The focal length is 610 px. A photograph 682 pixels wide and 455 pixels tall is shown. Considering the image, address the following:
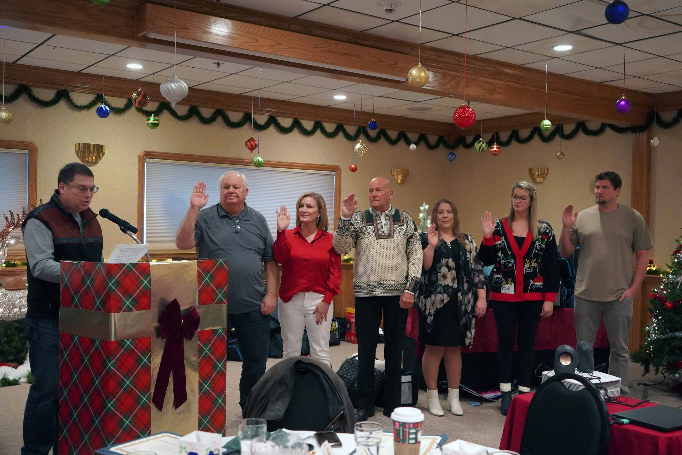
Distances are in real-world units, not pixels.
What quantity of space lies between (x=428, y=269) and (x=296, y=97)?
13.0 ft

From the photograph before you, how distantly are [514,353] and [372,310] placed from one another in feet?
4.91

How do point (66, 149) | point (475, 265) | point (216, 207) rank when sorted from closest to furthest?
point (216, 207)
point (475, 265)
point (66, 149)

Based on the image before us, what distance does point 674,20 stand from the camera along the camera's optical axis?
4324mm

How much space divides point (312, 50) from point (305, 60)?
0.10m

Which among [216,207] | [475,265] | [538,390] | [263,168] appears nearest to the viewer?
[538,390]

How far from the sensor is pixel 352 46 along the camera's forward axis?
4902 millimetres

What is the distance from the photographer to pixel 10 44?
17.3ft

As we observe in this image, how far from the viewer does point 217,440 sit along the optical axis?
1.52 meters

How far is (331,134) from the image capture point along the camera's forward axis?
27.1 ft

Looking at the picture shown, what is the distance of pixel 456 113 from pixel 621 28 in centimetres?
145

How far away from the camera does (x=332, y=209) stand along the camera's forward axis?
8.41 metres

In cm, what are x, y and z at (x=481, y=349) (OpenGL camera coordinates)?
(106, -92, -462)

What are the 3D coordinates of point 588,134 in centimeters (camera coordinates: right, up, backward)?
(308, 116, -762)

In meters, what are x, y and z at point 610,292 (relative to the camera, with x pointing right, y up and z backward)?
(1.91, -0.46, -4.34)

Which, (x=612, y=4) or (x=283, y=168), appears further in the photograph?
(x=283, y=168)

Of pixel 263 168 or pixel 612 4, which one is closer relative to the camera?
pixel 612 4

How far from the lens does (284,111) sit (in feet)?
25.5

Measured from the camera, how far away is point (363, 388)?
393 centimetres

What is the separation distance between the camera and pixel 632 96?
6.77 meters

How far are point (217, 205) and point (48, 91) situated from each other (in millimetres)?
3778

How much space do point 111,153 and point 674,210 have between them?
20.5 feet

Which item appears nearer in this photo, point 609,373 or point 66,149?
point 609,373
